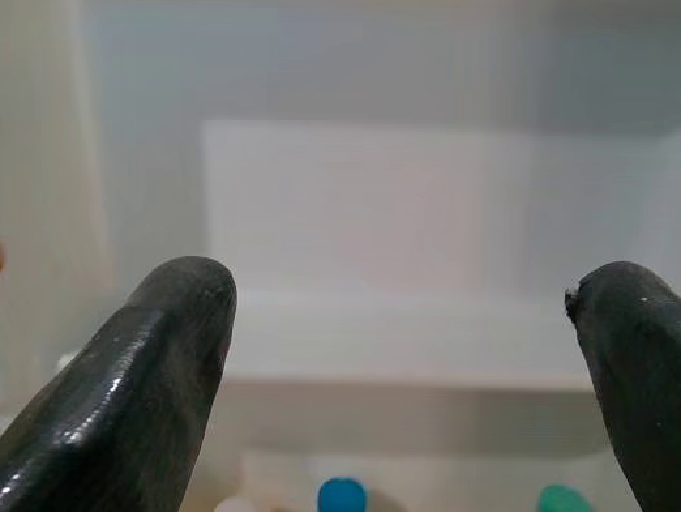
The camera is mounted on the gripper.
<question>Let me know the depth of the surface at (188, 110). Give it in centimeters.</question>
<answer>Approximately 26.1 cm.</answer>
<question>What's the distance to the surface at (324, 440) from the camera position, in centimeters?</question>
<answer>31.9 cm.</answer>
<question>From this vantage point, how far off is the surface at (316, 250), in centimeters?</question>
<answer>27.6 cm from the camera.</answer>
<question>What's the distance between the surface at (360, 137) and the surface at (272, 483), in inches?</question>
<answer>Somewhere around 8.7 in.</answer>
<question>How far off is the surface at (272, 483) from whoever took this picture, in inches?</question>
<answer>Around 13.0 in.</answer>
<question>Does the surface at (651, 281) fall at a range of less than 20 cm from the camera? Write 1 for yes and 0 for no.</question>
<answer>1</answer>
